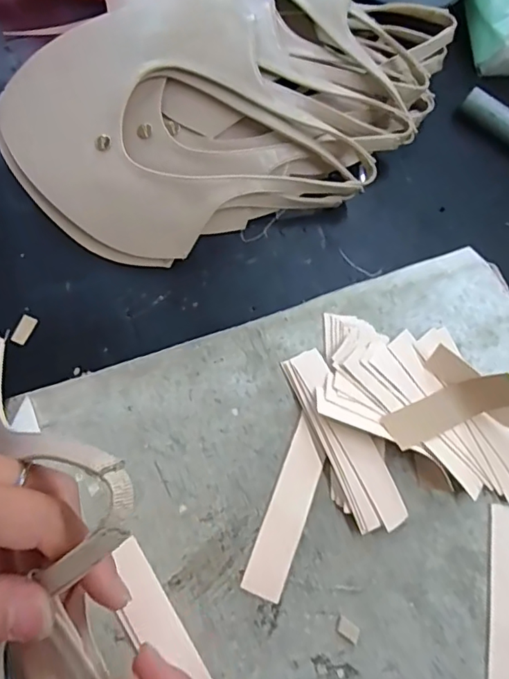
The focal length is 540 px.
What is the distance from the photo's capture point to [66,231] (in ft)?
1.045

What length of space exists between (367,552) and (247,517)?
0.060 metres

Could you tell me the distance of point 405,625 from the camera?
292mm

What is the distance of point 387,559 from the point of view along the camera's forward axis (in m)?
0.296

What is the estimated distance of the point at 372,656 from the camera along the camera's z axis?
28.6 centimetres

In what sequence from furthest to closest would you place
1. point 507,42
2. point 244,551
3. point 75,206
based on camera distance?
point 507,42
point 75,206
point 244,551

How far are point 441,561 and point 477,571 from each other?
18 mm

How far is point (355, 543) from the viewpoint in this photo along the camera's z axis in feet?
0.965

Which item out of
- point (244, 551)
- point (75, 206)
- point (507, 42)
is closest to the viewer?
point (244, 551)

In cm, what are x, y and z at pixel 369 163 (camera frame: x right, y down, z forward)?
(7.3, -11.6, 34.0)

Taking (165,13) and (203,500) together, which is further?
(165,13)

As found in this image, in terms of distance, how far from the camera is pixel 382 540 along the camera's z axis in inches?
11.73

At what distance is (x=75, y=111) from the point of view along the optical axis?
310 mm

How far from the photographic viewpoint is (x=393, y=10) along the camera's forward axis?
371 millimetres

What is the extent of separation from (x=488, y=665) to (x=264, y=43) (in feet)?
1.163

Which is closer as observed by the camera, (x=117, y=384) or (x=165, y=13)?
(x=117, y=384)

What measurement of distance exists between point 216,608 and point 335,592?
5.7 centimetres

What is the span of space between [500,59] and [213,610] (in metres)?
0.413

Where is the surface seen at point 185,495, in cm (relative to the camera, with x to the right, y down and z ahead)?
(-3.6, 7.3, 28.4)

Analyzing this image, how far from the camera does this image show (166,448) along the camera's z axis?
28.7cm

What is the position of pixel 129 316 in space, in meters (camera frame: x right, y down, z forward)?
(-0.077, -0.016, 0.320)

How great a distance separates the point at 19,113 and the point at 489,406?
33.2 cm
